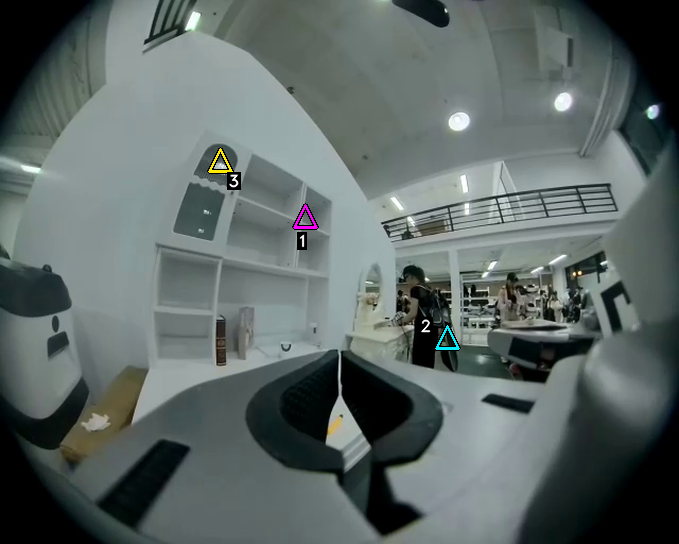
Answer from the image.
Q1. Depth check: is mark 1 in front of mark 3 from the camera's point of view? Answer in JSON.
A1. {"answer": false}

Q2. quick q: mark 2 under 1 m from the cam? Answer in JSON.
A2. {"answer": false}

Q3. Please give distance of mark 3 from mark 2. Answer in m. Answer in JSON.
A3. {"answer_m": 2.20}

